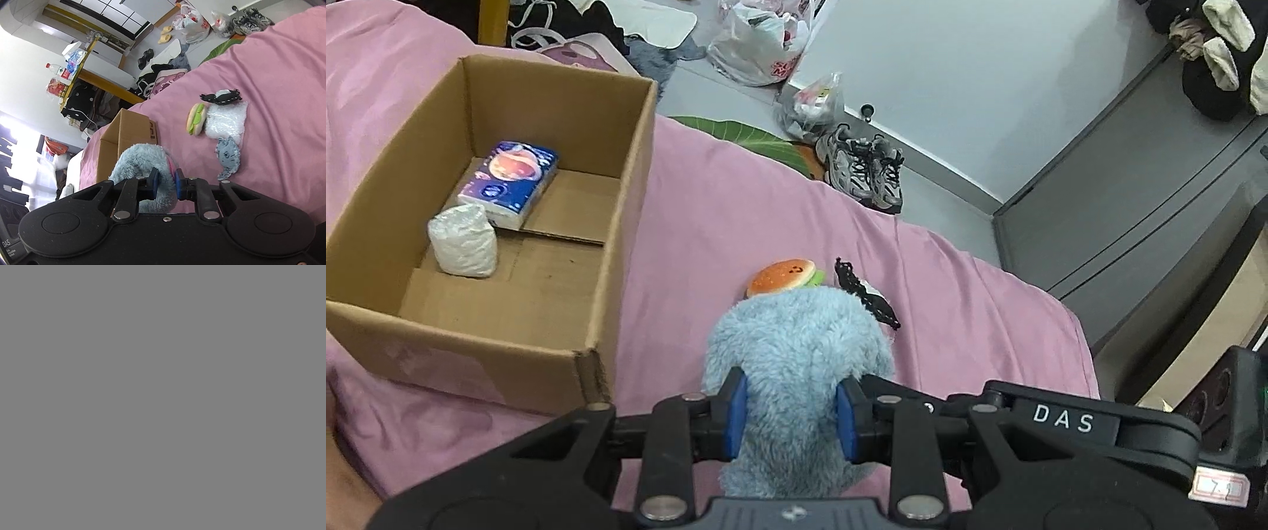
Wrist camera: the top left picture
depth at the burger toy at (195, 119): 10.1 inches
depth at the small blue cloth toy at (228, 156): 7.5 inches
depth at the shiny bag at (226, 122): 8.7 inches
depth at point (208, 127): 9.6 inches
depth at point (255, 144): 7.6 inches
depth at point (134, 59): 85.3 inches
